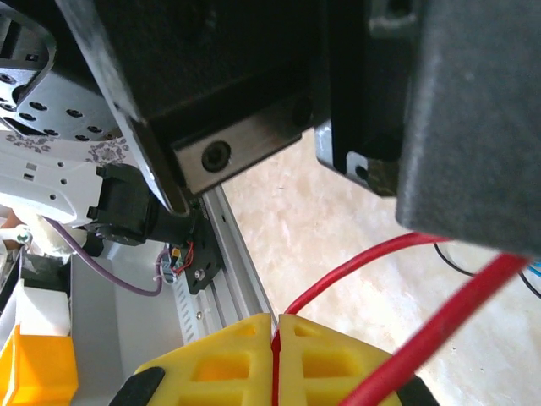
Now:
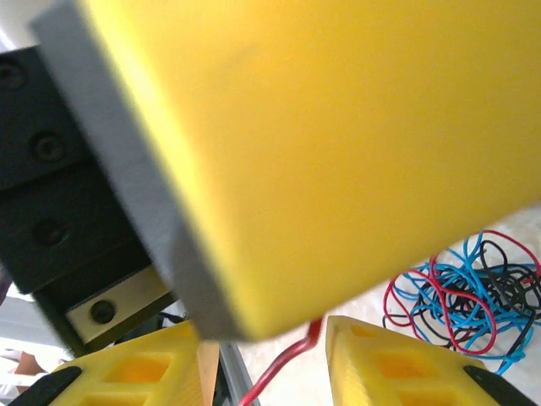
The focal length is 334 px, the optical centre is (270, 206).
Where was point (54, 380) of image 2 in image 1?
on the gripper
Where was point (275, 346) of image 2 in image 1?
[281, 225]
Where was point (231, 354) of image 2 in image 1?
[228, 229]
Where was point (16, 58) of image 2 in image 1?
out of view
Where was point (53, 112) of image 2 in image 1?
out of view
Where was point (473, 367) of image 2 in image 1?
on the gripper
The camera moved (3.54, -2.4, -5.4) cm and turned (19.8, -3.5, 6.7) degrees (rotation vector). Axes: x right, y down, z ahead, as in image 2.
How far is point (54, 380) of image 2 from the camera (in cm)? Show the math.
Match in image 1: it moves with the camera, so can't triangulate
Estimated depth ≈ 6.0 cm
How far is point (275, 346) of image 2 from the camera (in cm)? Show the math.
Match in image 1: (281, 225)
Lens distortion: small
Corrected for the turn = (281, 225) rotated by (-19.8, 3.5, -6.7) degrees = (313, 345)
Disparity in x = 313 - 275 = 38 px
Pixels from centre = 313 - 270 = 43 px
Depth = (focal length * move right - pixels from centre * move ahead) / disparity = (334 * 3.54 - 43 * (-5.4)) / 38 = (1182.36 - (-232.2)) / 38 = 1414.56 / 38 = 37.2 cm
